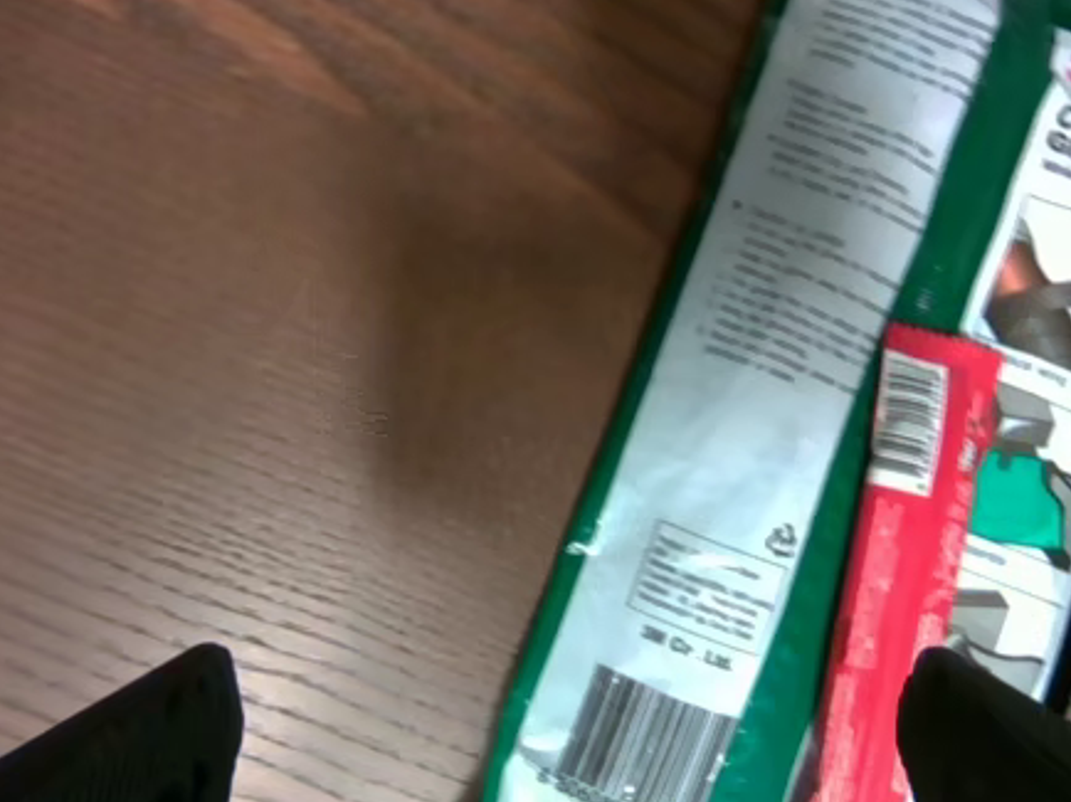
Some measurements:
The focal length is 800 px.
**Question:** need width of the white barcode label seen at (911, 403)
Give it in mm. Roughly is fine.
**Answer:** 15 millimetres

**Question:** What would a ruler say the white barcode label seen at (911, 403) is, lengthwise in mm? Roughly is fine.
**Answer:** 31 millimetres

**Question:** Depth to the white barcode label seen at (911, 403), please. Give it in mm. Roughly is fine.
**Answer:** 194 millimetres

